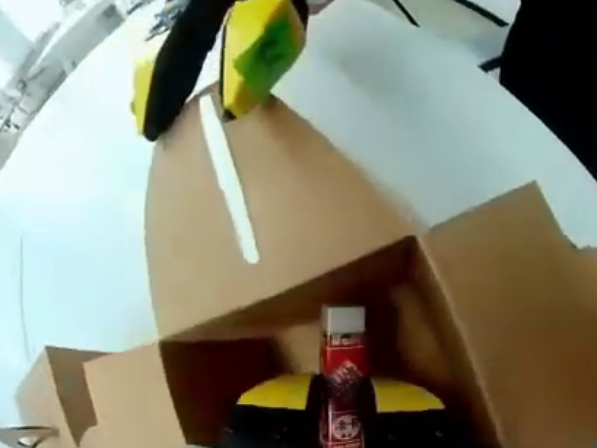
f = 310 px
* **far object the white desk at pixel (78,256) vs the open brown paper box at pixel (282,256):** the white desk
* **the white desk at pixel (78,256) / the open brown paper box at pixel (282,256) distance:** 0.280 meters
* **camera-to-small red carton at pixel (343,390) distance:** 0.101 meters
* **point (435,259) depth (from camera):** 0.078 meters
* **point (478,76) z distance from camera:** 0.190 meters
